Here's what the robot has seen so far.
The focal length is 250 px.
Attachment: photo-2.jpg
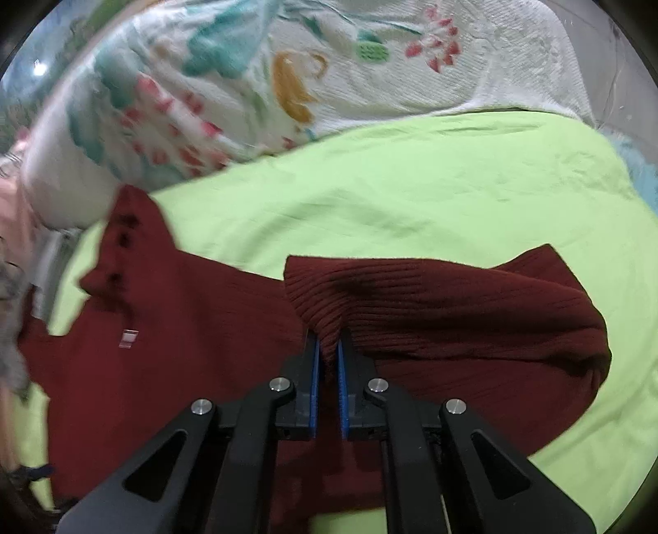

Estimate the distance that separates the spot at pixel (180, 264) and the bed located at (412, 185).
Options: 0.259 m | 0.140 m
0.259 m
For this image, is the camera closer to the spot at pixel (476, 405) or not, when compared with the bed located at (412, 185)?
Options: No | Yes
Yes
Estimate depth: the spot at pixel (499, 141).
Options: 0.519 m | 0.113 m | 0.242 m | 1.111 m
0.242 m
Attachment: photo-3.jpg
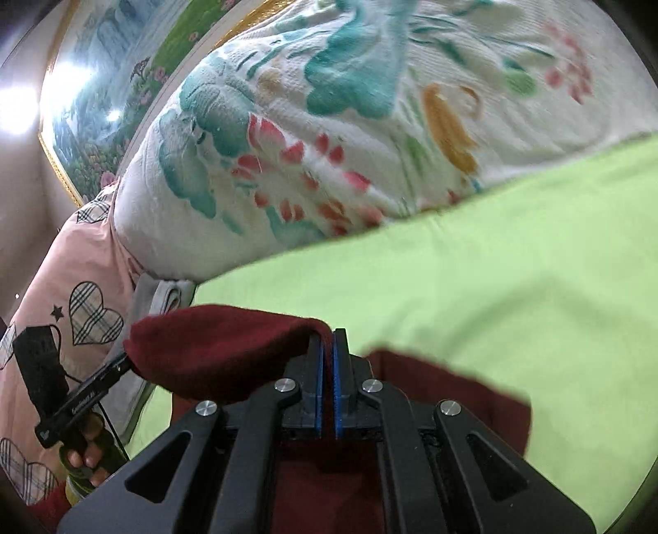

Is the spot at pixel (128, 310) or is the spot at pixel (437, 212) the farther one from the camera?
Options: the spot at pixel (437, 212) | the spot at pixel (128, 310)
the spot at pixel (128, 310)
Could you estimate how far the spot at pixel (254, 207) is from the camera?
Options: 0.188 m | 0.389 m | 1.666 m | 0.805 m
0.389 m
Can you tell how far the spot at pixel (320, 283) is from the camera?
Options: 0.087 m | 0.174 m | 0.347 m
0.347 m
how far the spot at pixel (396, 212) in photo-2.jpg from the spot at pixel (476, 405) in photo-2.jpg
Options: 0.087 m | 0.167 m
0.167 m
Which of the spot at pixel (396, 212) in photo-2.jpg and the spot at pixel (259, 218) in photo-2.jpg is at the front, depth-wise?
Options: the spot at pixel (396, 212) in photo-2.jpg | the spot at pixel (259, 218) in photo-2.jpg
the spot at pixel (396, 212) in photo-2.jpg
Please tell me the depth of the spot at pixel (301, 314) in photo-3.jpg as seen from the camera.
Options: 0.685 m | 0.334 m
0.334 m
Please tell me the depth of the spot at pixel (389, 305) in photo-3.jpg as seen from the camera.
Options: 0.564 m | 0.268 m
0.268 m
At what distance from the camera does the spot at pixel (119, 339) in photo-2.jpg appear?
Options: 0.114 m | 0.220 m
0.220 m
